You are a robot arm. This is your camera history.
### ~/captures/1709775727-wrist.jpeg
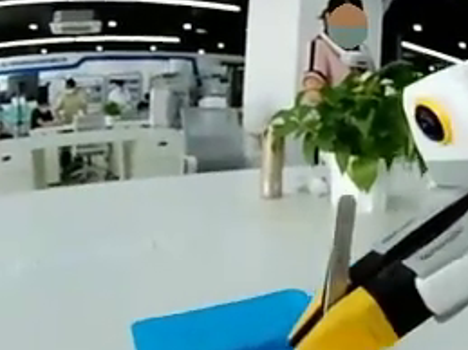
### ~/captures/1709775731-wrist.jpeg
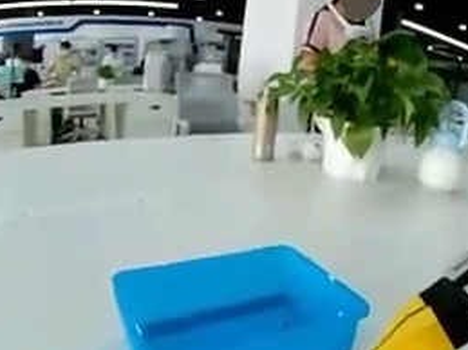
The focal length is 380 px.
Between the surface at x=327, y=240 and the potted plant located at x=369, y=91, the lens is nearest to the surface at x=327, y=240.
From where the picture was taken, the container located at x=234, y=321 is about 31 centimetres away.
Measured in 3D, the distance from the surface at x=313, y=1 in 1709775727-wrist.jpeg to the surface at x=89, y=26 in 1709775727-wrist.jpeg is 336 centimetres.
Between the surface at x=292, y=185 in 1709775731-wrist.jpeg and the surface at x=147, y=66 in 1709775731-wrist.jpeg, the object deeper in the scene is the surface at x=147, y=66 in 1709775731-wrist.jpeg.
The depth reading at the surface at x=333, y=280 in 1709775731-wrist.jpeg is 30 centimetres.
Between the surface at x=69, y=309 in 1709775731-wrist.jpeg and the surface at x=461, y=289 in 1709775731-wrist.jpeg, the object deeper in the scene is the surface at x=69, y=309 in 1709775731-wrist.jpeg.
